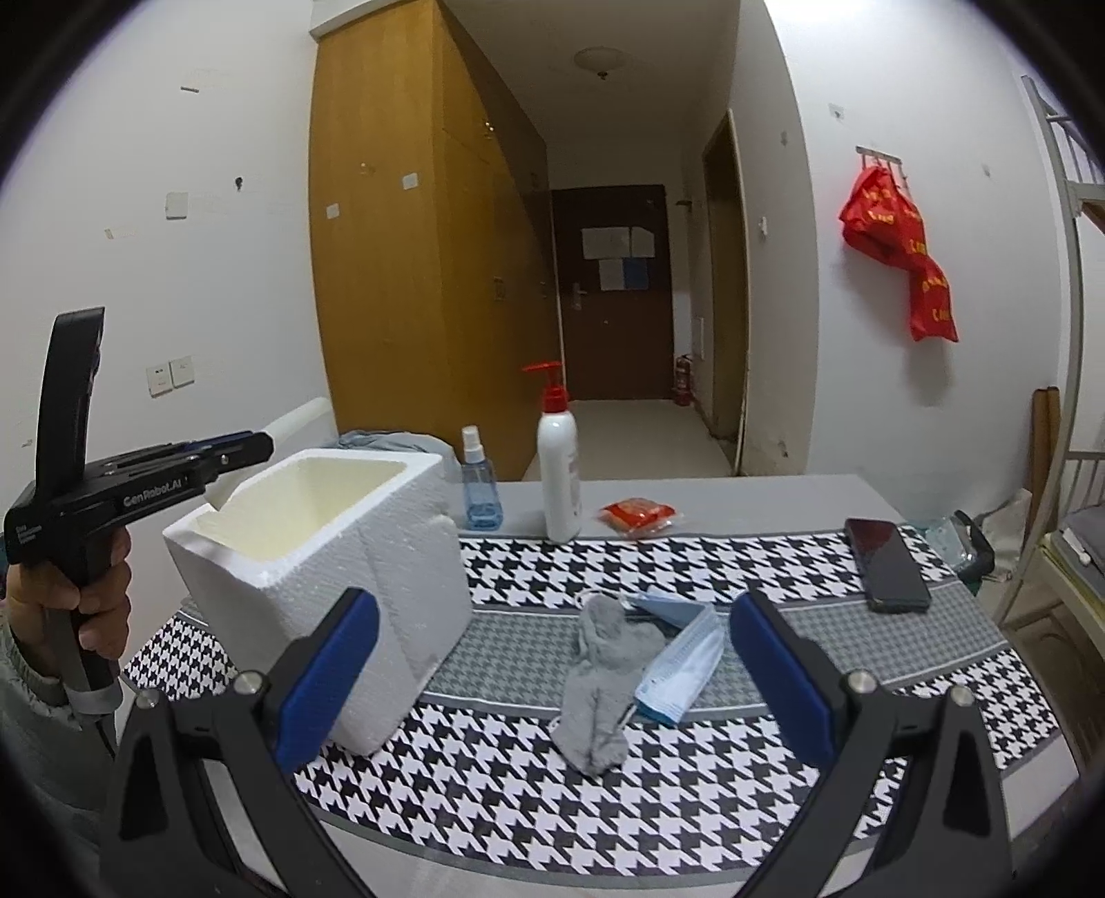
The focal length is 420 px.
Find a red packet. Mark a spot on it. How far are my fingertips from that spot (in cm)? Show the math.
Where the fingertips would meet: at (556, 586), depth ≈ 12.9 cm
Red packet: at (639, 515), depth ≈ 48.0 cm
Forward = object depth - fingertip depth = 48.0 - 12.9 = 35.1 cm
Right of the fingertips ≈ 9.8 cm
Down from the fingertips ≈ 1.6 cm
Distance = √(forward² + right² + down²) = √(35.1² + 9.8² + 1.6²) = 36.5 cm
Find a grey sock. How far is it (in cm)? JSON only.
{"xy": [598, 684], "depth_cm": 28.5}
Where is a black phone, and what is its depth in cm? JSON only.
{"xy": [888, 564], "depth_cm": 34.0}
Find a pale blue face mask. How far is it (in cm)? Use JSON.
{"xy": [681, 657], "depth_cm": 27.9}
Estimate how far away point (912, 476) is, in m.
1.204
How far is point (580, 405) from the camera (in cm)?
392.8
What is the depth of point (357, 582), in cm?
22.4
